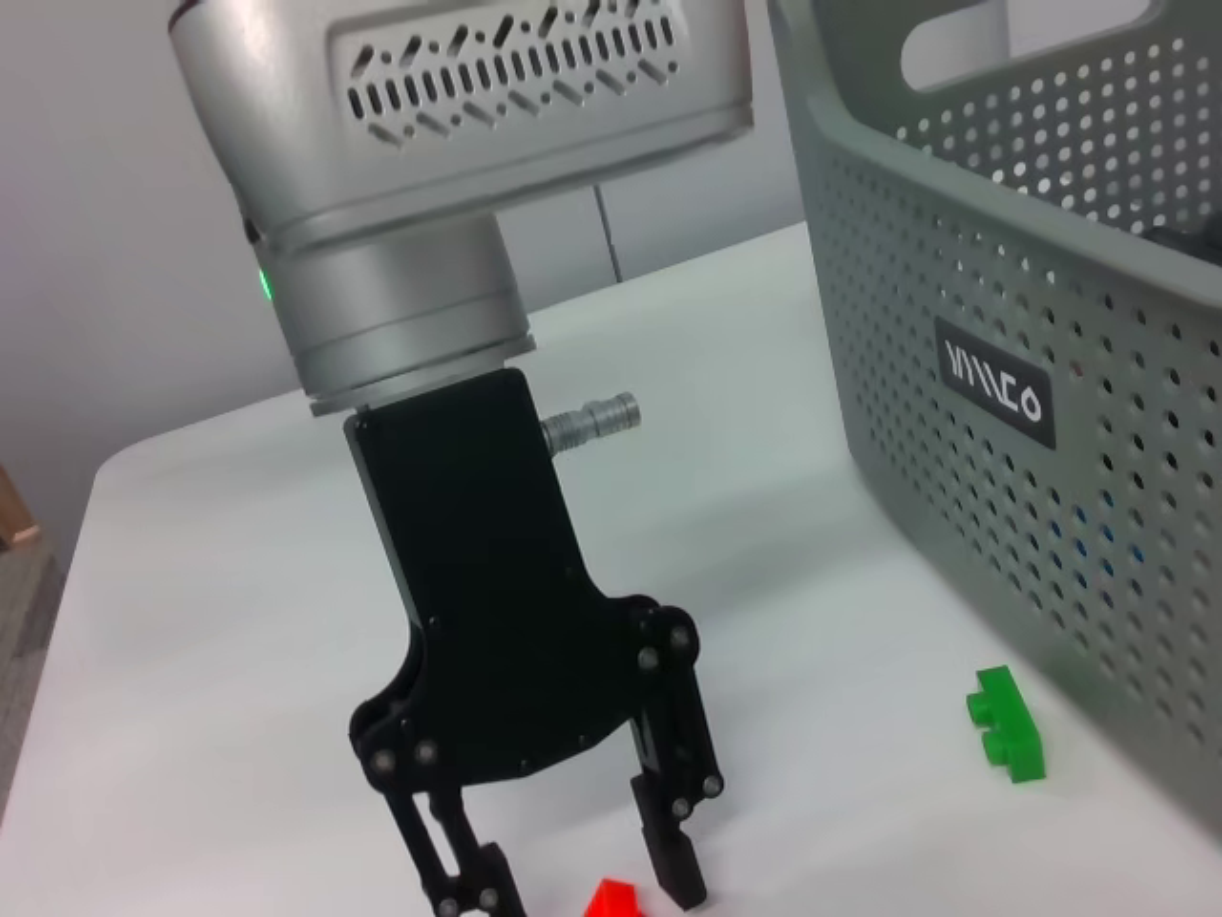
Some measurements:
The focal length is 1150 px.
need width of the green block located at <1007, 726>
approx. 1.5 cm

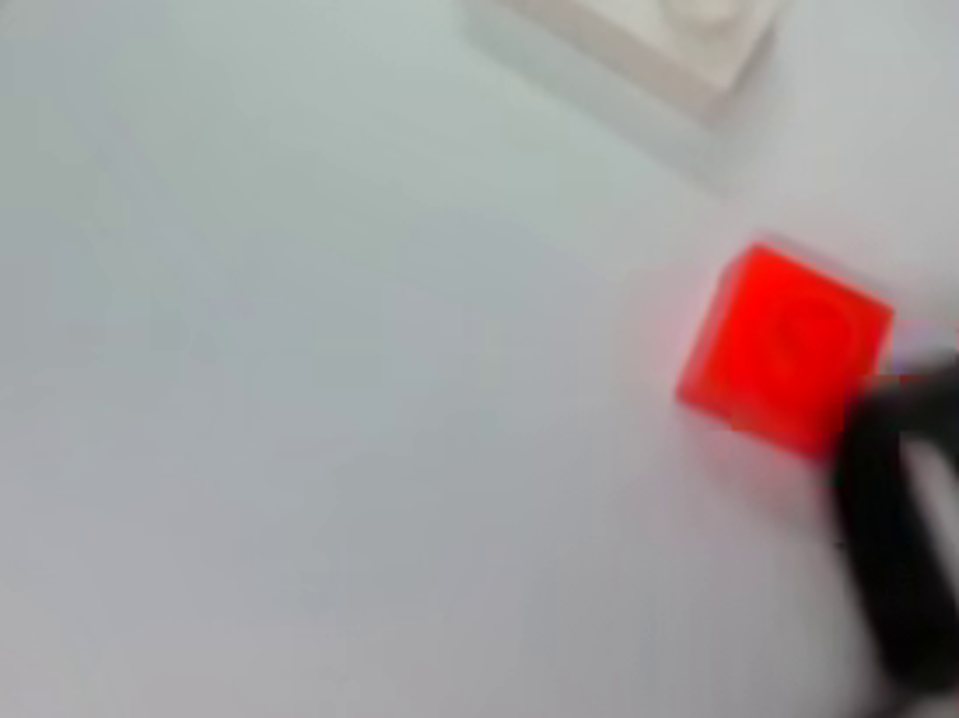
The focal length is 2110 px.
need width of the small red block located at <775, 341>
approx. 1.6 cm

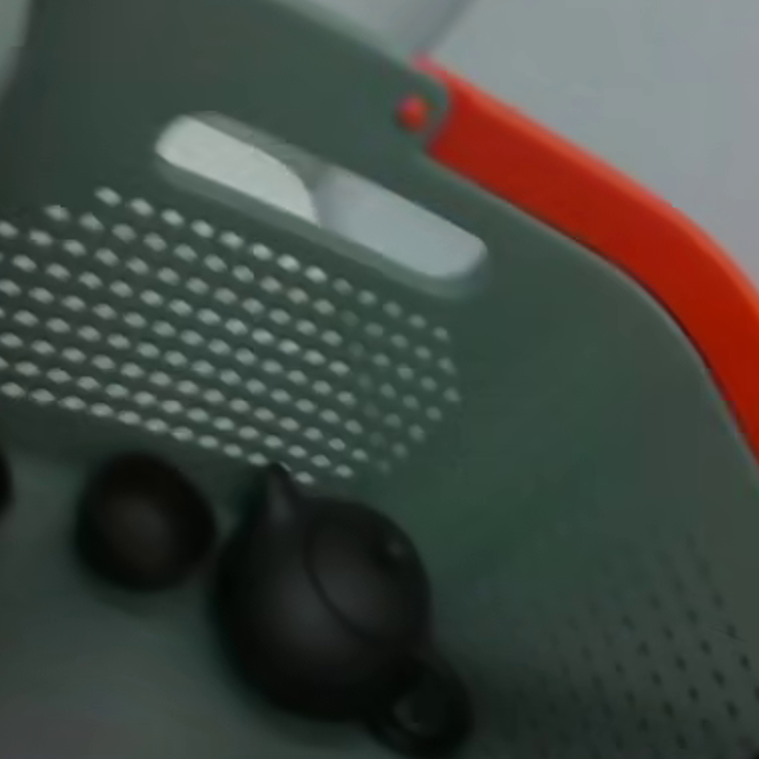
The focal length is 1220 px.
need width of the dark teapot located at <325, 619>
approx. 9.0 cm

